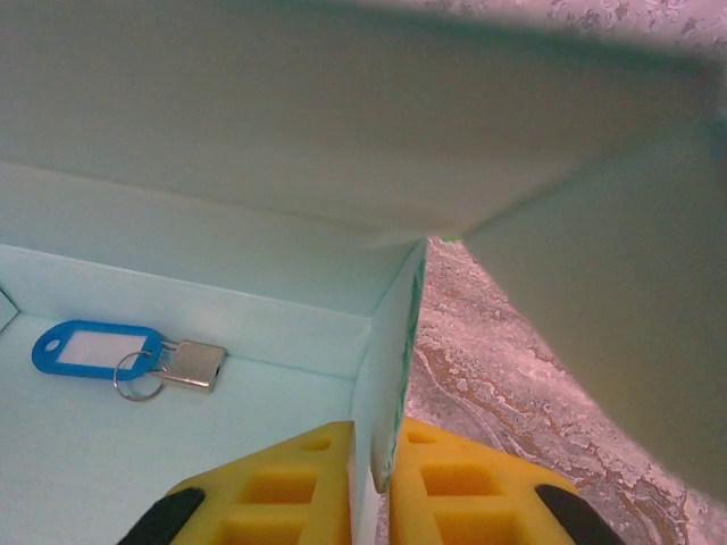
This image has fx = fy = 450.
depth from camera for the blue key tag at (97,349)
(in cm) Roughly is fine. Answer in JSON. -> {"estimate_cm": 17}
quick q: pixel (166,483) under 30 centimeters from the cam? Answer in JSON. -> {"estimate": true}
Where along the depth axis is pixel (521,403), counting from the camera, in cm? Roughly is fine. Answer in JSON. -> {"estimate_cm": 19}
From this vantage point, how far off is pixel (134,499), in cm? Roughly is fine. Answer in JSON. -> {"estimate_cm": 14}
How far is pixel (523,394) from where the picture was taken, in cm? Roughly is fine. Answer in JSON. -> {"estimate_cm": 19}
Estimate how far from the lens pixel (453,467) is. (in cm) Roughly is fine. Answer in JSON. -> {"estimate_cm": 7}
